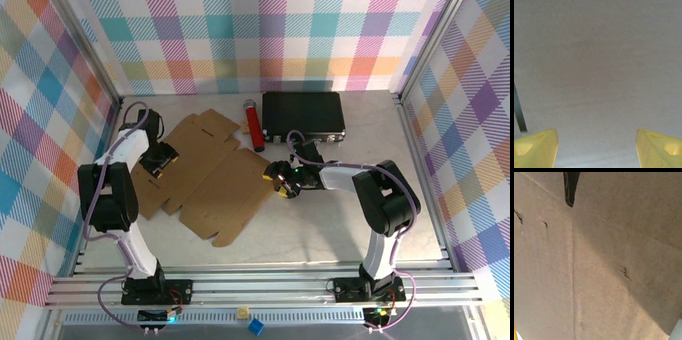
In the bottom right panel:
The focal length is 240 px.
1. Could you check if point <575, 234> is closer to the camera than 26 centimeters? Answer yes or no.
Yes.
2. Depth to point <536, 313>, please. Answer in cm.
21.5 centimeters.
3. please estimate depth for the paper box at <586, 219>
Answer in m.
0.100 meters.
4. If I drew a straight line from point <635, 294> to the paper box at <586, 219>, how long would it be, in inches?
1.5 inches.
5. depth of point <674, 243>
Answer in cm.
7.7 centimeters.
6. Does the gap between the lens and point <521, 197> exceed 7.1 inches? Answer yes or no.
No.
